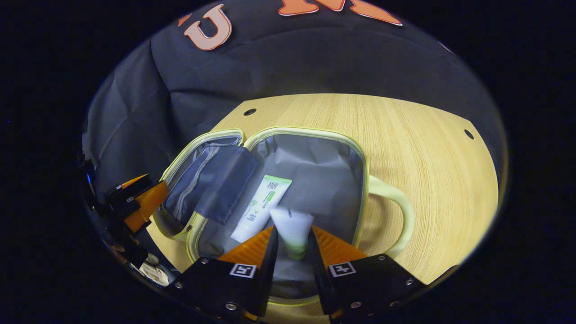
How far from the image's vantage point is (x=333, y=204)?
21.1cm

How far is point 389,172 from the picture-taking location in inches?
9.02

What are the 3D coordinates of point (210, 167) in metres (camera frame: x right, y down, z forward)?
(-0.183, 0.003, 0.299)

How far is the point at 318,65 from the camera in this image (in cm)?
35.0

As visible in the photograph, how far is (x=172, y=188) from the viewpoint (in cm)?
27.6

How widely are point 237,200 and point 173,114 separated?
2.693ft

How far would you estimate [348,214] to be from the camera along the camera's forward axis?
19.1cm

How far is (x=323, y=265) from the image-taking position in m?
0.07

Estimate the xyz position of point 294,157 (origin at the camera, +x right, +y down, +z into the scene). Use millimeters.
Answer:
(10, -20, 284)

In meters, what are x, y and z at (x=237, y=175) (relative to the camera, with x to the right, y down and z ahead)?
(-0.088, 0.018, 0.233)

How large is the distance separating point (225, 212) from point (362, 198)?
0.20m

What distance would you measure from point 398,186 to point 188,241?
360 millimetres

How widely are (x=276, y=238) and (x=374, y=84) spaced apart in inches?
20.98

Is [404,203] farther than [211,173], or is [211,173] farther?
[211,173]

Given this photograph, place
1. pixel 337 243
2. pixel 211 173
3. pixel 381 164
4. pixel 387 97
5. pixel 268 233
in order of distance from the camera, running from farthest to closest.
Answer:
pixel 387 97 → pixel 211 173 → pixel 381 164 → pixel 268 233 → pixel 337 243

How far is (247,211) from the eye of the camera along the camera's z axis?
0.22 metres

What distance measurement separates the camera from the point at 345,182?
22.7 cm

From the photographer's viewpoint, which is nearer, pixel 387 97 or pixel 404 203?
pixel 404 203

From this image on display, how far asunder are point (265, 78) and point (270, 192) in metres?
0.50

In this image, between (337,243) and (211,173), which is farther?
(211,173)

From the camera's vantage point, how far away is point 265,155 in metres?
0.28

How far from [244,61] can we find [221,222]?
59.2cm

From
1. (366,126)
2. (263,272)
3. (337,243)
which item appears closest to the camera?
(263,272)
